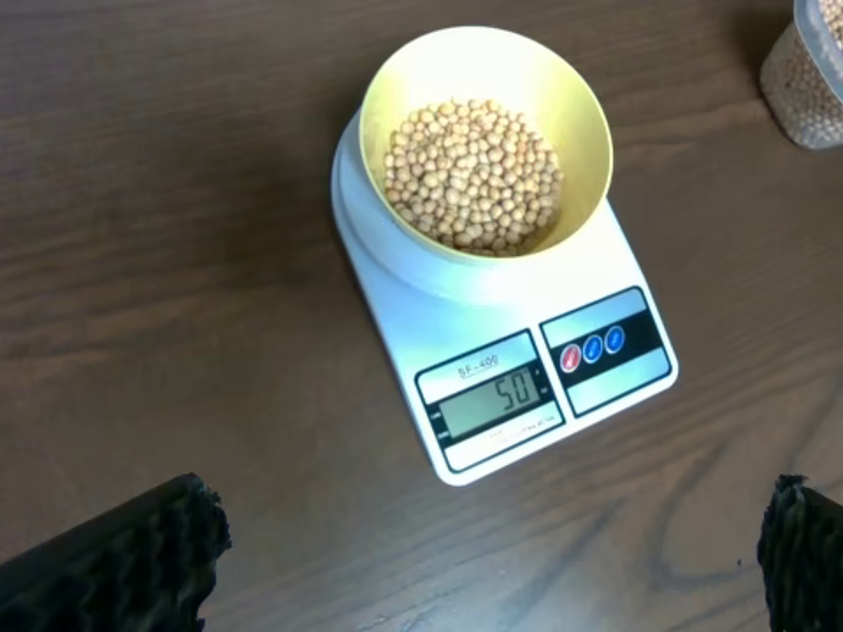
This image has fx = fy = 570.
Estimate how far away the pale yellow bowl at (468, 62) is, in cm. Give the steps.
Real size ≈ 11.6 cm
Edge pixels: (424, 36), (546, 250)
Size in the image = √((546 − 424)² + (250 − 36)²) = 246 px
Distance = focal length × real size ÷ size in the image = 570 × 11.6 ÷ 246 = 26.9 cm
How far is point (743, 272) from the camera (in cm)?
37.6
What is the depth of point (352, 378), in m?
0.303
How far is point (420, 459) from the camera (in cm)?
30.1
